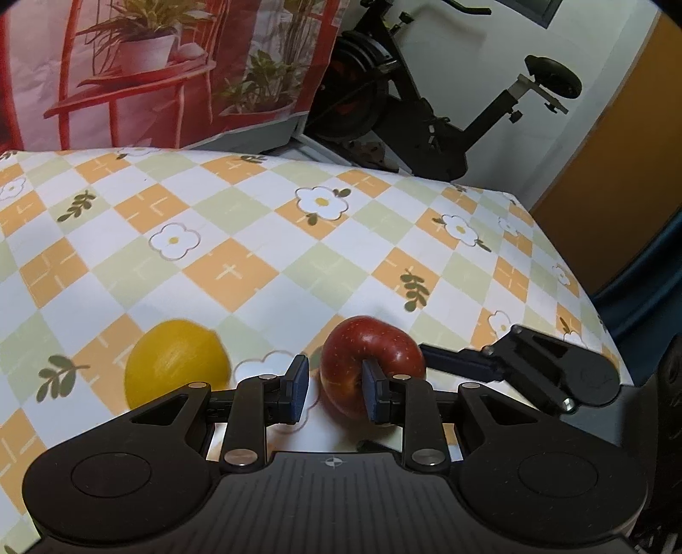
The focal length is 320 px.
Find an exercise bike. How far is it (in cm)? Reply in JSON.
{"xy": [354, 102], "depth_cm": 110.5}
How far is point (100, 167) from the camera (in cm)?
26.3
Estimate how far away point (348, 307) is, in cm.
25.2
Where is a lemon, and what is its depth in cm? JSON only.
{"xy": [178, 353], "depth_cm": 14.0}
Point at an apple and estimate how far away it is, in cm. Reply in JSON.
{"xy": [361, 337], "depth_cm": 16.3}
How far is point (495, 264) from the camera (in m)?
0.35
